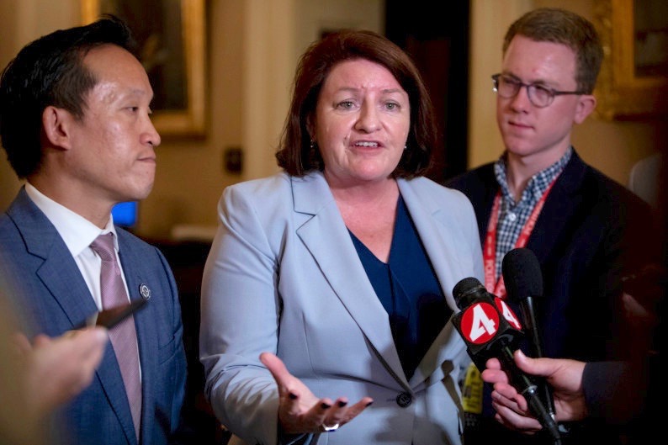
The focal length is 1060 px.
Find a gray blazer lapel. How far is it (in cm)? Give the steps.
Location: (342, 266)
Edges: (299, 178), (405, 384)
Apparent size = √((405 − 299)² + (384 − 178)²) = 232 px
Real size ≈ 32.9 cm
Depth = focal length × real size ÷ apparent size = 1060 × 32.9 ÷ 232 = 150.3 cm
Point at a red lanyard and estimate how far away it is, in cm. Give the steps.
Location: (519, 243)
Edges: (485, 286), (557, 175)
Apparent size = √((557 − 485)² + (286 − 175)²) = 132 px
Real size ≈ 22.2 cm
Depth = focal length × real size ÷ apparent size = 1060 × 22.2 ÷ 132 = 178.3 cm
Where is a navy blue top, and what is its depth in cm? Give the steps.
Location: (407, 290)
Edges: (399, 198), (412, 374)
Apparent size = √((412 − 399)² + (374 − 198)²) = 176 px
Real size ≈ 26.0 cm
Depth = focal length × real size ÷ apparent size = 1060 × 26.0 ÷ 176 = 156.6 cm
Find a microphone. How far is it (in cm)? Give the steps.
Location: (523, 296)
Edges: (516, 249), (552, 415)
Apparent size = √((552 − 516)² + (415 − 249)²) = 170 px
Real size ≈ 22.5 cm
Depth = focal length × real size ÷ apparent size = 1060 × 22.5 ÷ 170 = 140.3 cm
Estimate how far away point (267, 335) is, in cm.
145.8
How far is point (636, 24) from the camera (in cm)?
216.0
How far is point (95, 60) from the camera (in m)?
1.354
